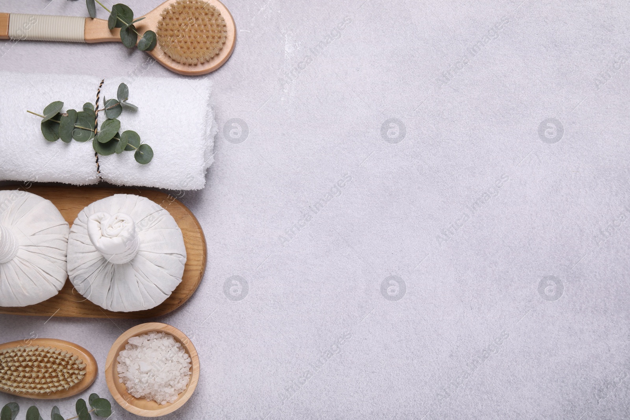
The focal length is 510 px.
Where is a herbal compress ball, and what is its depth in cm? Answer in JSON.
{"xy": [126, 253], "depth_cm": 41.0}
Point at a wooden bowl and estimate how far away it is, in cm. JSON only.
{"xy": [141, 402], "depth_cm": 47.2}
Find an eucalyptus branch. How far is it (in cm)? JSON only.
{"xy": [88, 126], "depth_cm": 46.1}
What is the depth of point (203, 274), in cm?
51.2
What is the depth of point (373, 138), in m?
0.534
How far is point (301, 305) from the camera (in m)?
0.517
